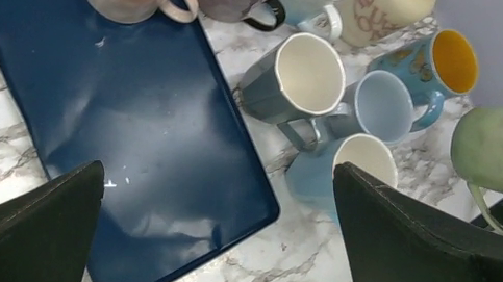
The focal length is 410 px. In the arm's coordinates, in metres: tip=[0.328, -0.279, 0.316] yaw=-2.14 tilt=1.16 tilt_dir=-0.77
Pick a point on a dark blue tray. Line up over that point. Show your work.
Dark blue tray: pixel (131, 98)
Where the gripper would land: (106, 201)
Gap right in the image ≈ 0.018 m
Gap up in the image ≈ 0.109 m
Image right, in the arm's axes = (cos(yaw), sin(yaw)) = (cos(-2.14), sin(-2.14)) = (-0.539, -0.842)
Image up, in the arm's axes = (-sin(yaw), cos(yaw)) = (0.842, -0.539)
Move = gap right × image right + gap up × image up = 0.018 × (-0.539, -0.842) + 0.109 × (0.842, -0.539) = (0.082, -0.074) m
New position = tip + move = (0.328, -0.279) + (0.082, -0.074) = (0.410, -0.353) m
Length of the move = √(0.082² + (-0.074)²) = 0.110 m
Lined up before moving (within 0.02 m)? 0.110 ≥ 0.02, so no
